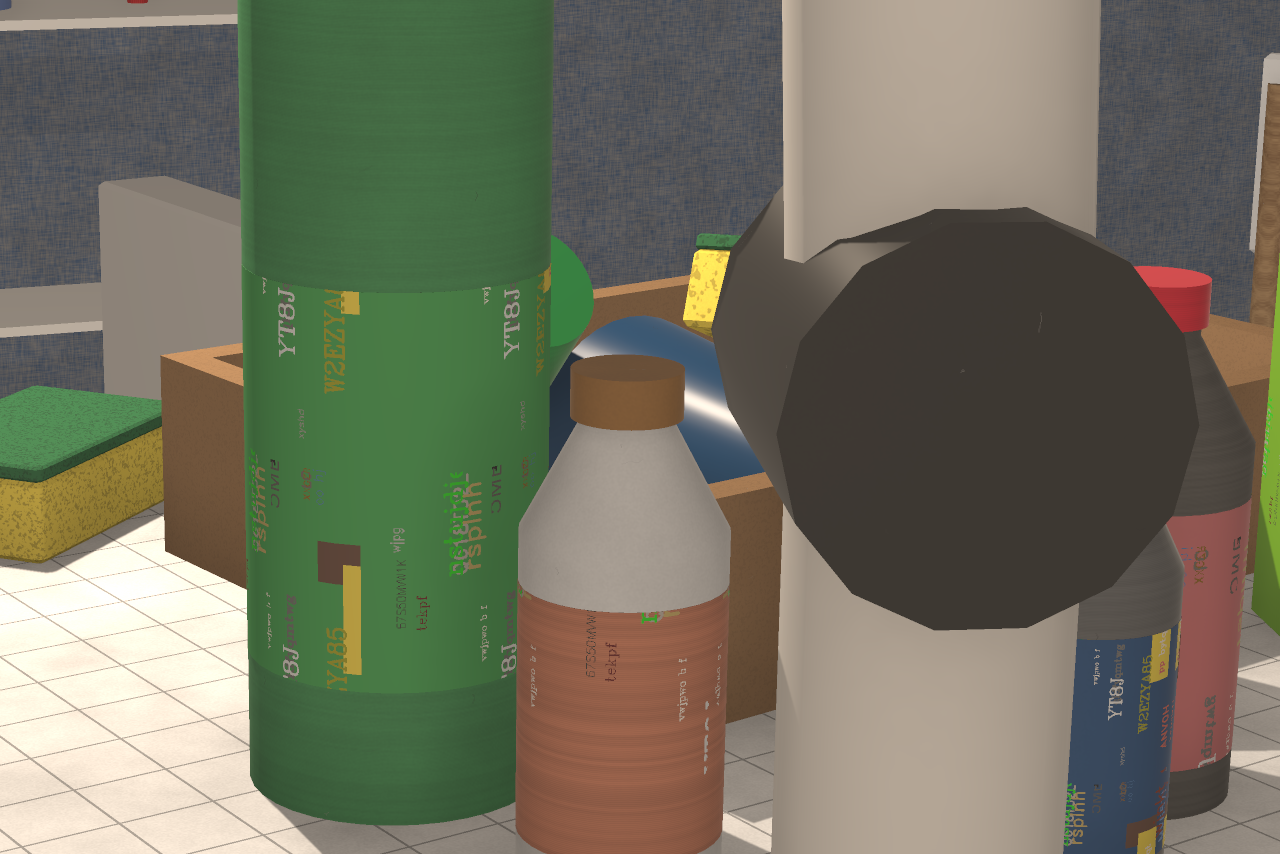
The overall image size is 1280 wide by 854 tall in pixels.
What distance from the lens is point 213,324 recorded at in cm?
228.9

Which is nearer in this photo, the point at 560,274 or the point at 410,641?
the point at 410,641

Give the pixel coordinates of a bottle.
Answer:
(622,628)

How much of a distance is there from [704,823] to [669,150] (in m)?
2.770

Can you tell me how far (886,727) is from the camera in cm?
58.8

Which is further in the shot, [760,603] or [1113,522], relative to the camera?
[760,603]

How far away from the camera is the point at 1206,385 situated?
2.603 ft

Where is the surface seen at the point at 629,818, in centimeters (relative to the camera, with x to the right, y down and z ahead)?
(-0.3, 10.2, 73.2)

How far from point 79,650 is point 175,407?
0.393 ft

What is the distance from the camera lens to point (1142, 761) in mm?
736

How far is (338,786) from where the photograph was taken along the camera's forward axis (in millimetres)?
795

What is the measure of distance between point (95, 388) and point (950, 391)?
9.139ft

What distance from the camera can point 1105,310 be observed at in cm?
55.1

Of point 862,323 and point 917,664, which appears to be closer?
point 862,323

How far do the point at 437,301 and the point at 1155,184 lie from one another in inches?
123.44

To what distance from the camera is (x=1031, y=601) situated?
56.6cm

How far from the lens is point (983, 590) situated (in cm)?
56.4

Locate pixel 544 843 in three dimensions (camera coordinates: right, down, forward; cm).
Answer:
(-2.5, 11.1, 74.2)
